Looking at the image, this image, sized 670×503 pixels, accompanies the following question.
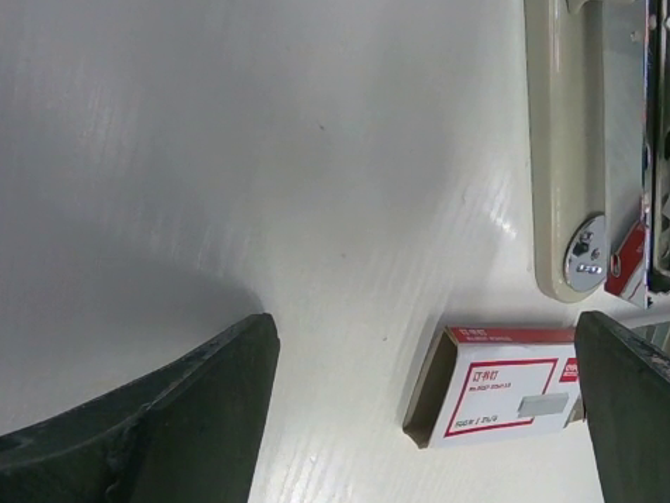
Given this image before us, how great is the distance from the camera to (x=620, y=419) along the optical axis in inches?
4.17

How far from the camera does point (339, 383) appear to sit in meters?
0.175

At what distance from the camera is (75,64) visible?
11.5 centimetres

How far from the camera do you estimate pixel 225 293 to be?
14.7 centimetres

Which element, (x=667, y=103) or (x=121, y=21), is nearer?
(x=121, y=21)

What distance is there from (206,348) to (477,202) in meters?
0.091

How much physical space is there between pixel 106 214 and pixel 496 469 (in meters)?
0.178

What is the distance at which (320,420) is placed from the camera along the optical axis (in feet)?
0.579

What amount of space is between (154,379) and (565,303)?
149 millimetres

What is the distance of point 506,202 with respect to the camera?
0.180m

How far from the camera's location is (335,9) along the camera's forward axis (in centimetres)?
13.2

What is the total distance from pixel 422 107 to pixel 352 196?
2.9cm

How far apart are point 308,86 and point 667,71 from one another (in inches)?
3.64

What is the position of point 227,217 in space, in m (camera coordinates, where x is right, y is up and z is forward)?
(-0.023, 0.007, 0.139)

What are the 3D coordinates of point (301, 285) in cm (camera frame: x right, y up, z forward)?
(-0.8, -0.8, 15.6)

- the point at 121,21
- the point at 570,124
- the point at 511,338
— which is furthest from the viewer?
the point at 511,338

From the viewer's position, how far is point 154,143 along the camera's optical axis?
126 mm

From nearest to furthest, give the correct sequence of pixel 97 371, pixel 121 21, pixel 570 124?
pixel 121 21 → pixel 97 371 → pixel 570 124

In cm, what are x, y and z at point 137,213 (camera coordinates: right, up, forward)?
(-3.9, 0.8, 13.0)

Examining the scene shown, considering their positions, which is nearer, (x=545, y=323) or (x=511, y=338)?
(x=511, y=338)

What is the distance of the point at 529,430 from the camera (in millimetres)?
210

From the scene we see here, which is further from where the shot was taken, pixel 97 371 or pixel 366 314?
pixel 366 314

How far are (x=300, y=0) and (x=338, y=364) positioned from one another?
0.095m
